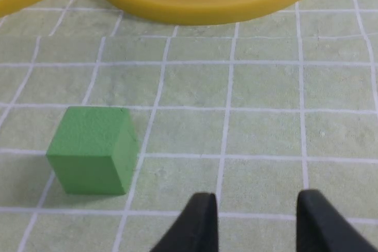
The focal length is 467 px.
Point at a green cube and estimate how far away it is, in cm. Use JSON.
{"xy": [94, 148], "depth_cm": 23.8}
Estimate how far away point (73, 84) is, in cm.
32.5
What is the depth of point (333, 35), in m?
0.358
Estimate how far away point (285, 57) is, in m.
0.336
